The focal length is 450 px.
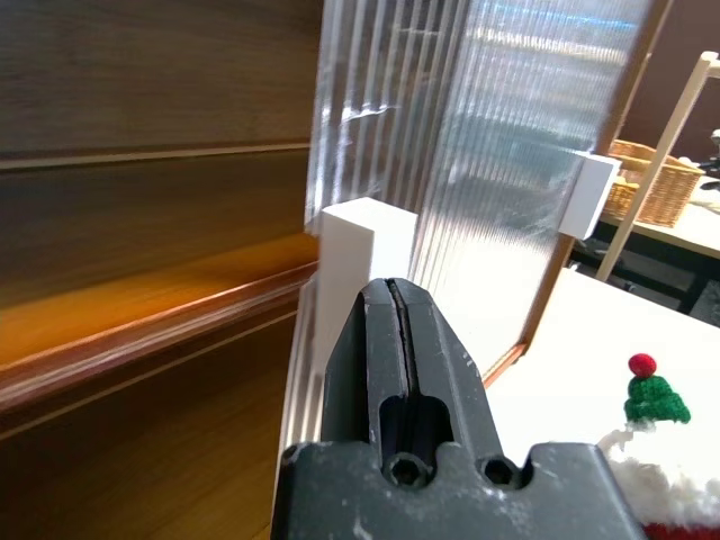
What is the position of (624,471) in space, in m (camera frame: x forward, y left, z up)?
(0.216, -0.133, -0.101)

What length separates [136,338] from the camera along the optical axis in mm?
136

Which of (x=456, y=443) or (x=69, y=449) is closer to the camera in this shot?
(x=456, y=443)

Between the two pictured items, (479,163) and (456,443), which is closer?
(456,443)

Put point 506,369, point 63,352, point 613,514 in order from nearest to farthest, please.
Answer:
1. point 613,514
2. point 63,352
3. point 506,369

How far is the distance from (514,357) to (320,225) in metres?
0.302

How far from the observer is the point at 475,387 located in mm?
71

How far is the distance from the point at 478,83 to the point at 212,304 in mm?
123

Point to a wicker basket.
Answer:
[672,194]

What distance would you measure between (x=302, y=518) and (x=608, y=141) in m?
0.344

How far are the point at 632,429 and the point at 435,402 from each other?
21.3cm

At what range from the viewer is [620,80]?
0.959 feet

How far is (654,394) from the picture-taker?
9.02 inches

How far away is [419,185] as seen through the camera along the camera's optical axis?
158 mm

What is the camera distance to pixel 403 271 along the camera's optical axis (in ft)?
0.413

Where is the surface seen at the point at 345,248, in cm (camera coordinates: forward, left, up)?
(12.0, 0.3, 0.6)

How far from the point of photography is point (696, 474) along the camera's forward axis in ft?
0.661

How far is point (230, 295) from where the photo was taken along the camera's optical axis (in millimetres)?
153
